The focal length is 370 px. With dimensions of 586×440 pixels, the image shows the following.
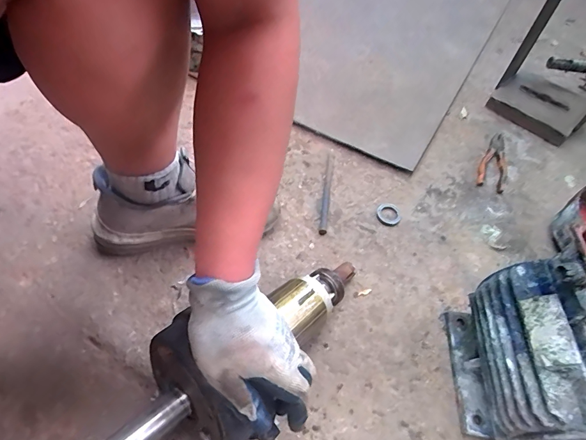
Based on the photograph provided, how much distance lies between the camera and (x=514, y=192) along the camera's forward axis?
745mm

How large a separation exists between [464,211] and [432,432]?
1.355ft

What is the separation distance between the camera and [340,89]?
959 mm

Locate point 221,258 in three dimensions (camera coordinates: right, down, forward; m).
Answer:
(-0.063, 0.034, 0.327)

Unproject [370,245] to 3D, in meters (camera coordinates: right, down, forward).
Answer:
(0.144, 0.048, 0.676)

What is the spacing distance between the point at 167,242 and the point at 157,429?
12.43 inches

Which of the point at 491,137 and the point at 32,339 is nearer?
the point at 32,339

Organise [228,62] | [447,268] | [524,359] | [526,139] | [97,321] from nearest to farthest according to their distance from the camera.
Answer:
[228,62] → [524,359] → [97,321] → [447,268] → [526,139]

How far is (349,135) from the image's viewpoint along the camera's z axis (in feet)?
2.65

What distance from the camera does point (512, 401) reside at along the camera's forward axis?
0.41 metres

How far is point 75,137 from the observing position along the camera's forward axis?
0.78 m

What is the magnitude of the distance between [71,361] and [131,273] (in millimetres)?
146

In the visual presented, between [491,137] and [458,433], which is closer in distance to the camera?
[458,433]

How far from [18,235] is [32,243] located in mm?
34

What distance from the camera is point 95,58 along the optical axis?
27.2 cm

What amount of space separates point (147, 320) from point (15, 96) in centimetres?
64.2

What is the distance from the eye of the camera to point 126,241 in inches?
22.88

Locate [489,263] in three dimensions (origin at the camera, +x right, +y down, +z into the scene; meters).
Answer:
(0.355, 0.079, 0.660)

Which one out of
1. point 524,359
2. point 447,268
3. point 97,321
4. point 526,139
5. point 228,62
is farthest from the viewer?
point 526,139

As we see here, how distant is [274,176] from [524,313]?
344 millimetres

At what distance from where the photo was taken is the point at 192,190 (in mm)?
554

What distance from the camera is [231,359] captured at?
320 mm

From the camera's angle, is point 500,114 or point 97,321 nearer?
point 97,321
